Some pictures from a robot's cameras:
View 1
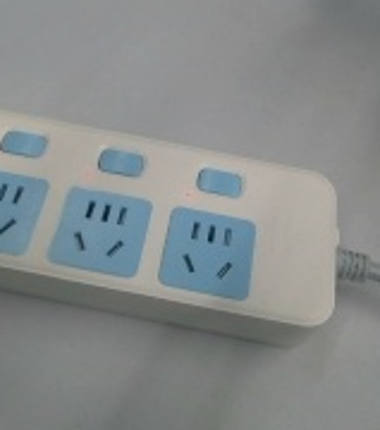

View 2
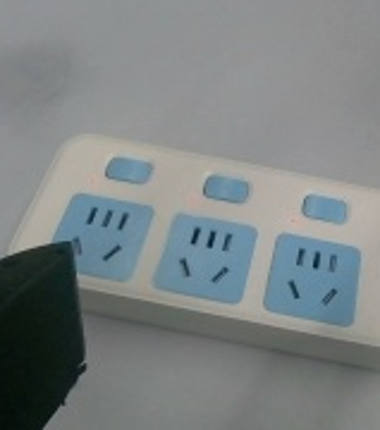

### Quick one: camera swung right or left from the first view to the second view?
left

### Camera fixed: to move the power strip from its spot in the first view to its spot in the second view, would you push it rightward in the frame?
yes

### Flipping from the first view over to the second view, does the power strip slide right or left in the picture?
right

